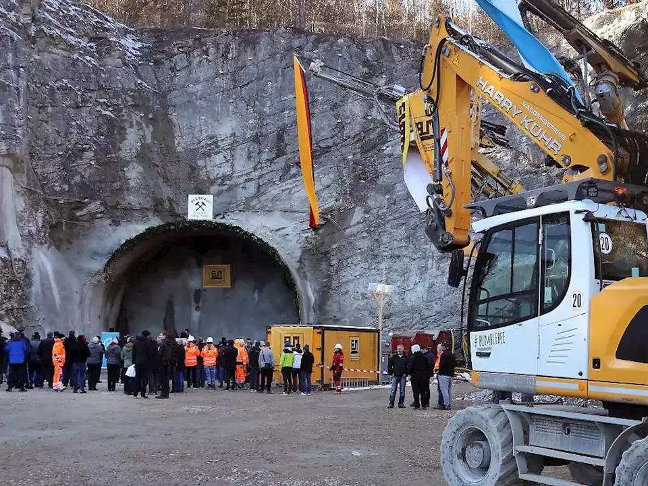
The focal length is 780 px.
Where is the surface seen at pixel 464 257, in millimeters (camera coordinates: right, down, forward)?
(1507, 155, 8391)

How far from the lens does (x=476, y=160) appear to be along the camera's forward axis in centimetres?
1340

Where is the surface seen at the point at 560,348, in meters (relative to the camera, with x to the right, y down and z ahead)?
(2.14, 0.96, 7.10)

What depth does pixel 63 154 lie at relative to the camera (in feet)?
105

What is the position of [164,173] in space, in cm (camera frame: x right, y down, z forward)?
(-685, -300, 3346)

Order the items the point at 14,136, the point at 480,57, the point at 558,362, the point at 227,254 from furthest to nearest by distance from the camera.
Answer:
1. the point at 227,254
2. the point at 14,136
3. the point at 480,57
4. the point at 558,362

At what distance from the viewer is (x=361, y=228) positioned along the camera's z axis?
3224 cm

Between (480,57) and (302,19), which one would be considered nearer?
(480,57)

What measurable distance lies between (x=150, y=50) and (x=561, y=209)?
1187 inches

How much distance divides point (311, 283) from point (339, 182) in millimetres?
4374

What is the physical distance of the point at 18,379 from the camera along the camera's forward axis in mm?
20138

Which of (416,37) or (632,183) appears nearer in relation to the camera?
(632,183)

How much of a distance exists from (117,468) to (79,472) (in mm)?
477

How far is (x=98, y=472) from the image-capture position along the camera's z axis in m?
8.94

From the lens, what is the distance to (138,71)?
33980 mm

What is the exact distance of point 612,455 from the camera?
21.5 feet

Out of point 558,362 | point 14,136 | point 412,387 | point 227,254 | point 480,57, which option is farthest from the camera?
point 227,254

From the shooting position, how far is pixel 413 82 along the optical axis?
3385 centimetres

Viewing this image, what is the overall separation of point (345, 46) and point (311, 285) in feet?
35.2

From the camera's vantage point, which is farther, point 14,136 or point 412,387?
point 14,136

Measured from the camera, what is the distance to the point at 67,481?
330 inches

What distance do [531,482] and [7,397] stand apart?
14.0 m

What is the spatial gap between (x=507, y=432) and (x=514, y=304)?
1.22m
